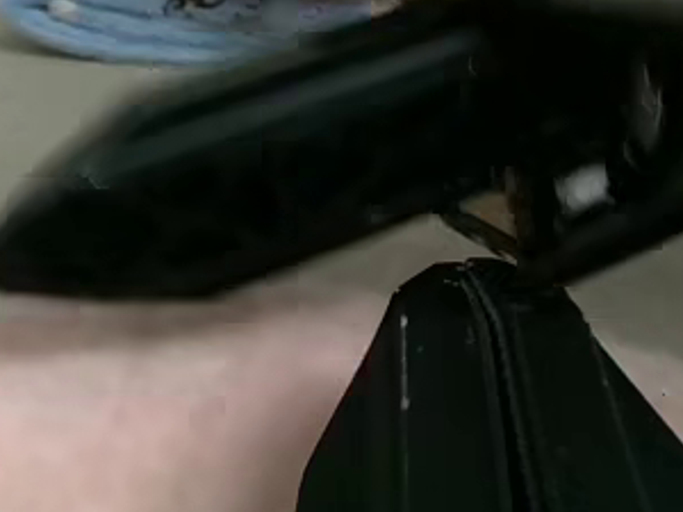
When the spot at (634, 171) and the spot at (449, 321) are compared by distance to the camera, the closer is the spot at (449, 321).
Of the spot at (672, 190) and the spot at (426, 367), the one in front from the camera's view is the spot at (426, 367).
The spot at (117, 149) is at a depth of 11 cm.
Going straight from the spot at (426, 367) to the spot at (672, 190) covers 6 cm.
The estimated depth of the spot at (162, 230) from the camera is 11 cm.
